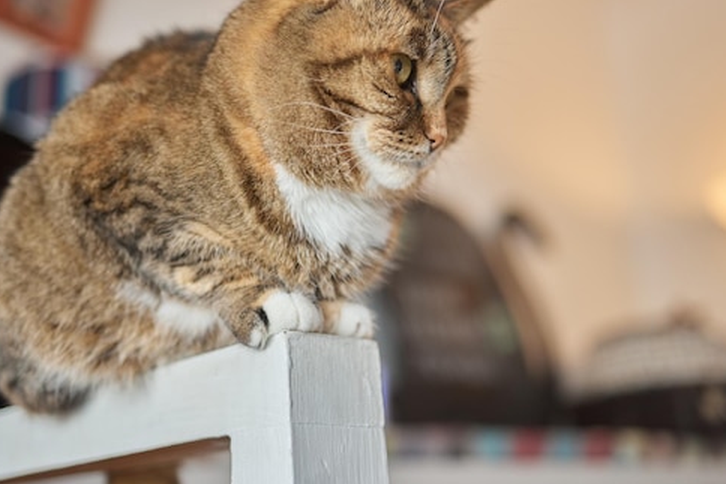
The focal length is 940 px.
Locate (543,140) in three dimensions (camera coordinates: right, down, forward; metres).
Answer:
(0.50, -0.28, 2.57)

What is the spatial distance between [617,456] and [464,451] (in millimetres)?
361

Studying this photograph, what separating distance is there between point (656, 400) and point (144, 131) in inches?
64.5

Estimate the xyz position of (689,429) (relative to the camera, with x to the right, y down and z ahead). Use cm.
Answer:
(68, 39, 198)

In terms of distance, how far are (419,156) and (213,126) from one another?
0.45 feet

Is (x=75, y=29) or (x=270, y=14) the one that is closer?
(x=270, y=14)

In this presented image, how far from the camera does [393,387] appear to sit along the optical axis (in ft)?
6.06

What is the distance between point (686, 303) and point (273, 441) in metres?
2.38

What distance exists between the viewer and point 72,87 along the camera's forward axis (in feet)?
4.64

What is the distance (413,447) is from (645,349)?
73 cm

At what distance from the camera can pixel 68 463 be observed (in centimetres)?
63

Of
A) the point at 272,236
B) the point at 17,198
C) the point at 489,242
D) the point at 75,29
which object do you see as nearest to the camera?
the point at 272,236

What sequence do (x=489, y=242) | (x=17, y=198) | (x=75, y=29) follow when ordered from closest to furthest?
(x=17, y=198), (x=75, y=29), (x=489, y=242)

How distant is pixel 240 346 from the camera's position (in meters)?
0.50

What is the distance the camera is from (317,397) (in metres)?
0.46

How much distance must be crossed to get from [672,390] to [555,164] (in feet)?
2.64

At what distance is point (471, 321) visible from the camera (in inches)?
83.5

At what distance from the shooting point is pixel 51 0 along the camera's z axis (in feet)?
5.49

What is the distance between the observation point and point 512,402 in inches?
82.7

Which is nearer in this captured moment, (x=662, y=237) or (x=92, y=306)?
(x=92, y=306)

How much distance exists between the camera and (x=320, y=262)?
0.62m

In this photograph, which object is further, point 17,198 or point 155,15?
point 155,15

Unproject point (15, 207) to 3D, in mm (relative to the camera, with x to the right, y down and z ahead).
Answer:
(-272, -27, 731)
